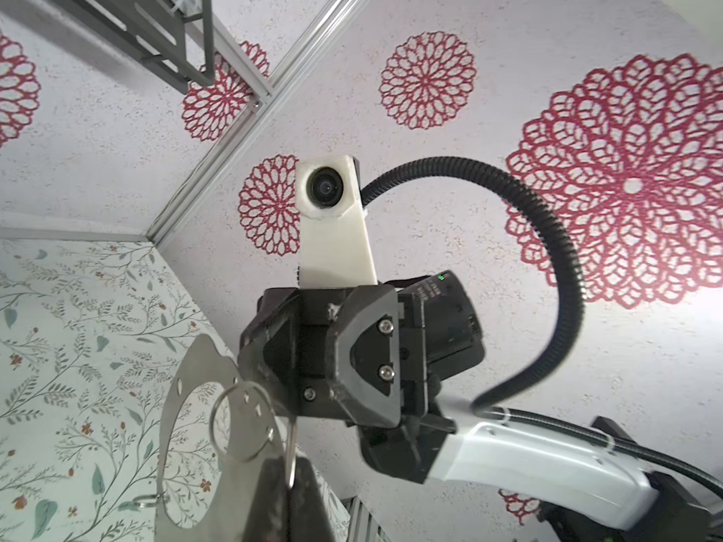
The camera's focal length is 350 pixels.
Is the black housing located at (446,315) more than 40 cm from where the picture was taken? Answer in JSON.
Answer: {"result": false}
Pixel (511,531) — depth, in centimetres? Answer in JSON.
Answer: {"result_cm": 73.1}
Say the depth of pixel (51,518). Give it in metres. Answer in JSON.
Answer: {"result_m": 0.276}
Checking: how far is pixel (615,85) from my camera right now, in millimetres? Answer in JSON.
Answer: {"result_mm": 677}
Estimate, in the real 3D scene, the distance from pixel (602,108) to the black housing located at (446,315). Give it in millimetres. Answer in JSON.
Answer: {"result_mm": 597}
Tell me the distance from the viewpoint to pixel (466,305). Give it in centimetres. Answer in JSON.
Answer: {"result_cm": 27.1}
